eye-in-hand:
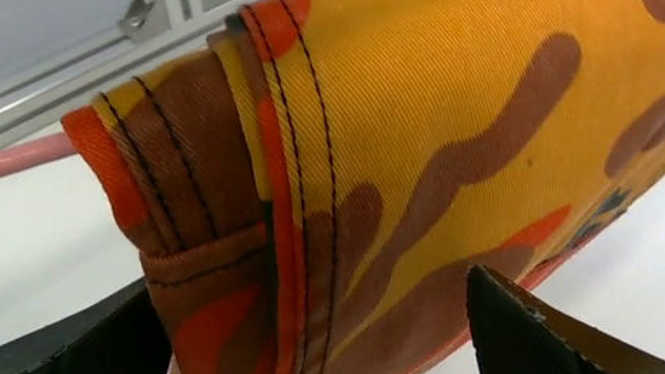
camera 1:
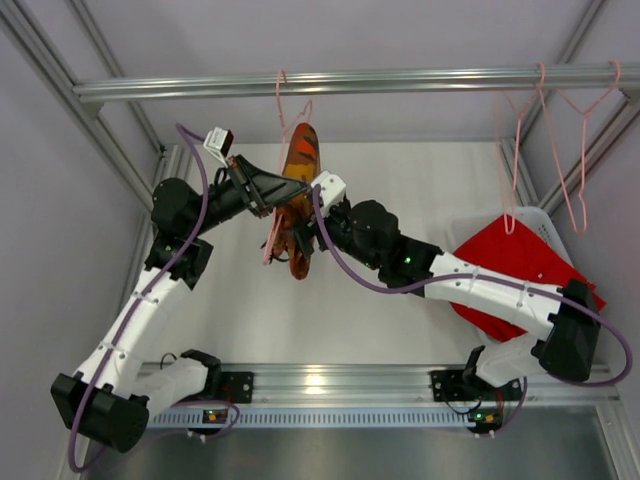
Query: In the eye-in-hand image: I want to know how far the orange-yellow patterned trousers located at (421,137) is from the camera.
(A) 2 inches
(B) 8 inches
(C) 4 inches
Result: (C)
